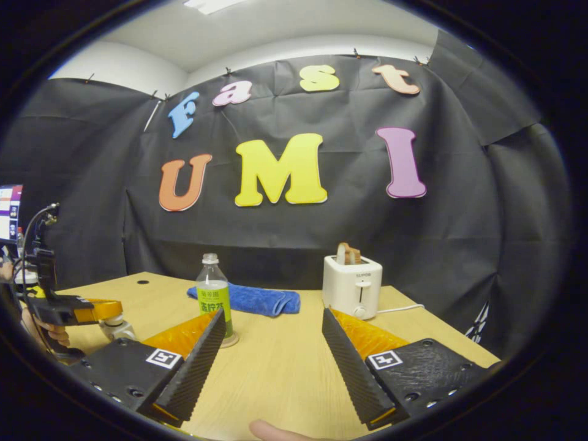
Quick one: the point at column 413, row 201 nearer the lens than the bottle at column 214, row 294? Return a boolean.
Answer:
false
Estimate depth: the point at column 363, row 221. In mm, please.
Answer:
631 millimetres, roughly.
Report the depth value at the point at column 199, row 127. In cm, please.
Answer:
The depth is 87.1 centimetres.
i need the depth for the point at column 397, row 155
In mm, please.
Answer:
Looks like 582 millimetres.
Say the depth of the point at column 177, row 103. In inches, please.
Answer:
38.4 inches from the camera.
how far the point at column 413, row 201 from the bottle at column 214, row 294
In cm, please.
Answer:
Best guess: 64.7 centimetres.
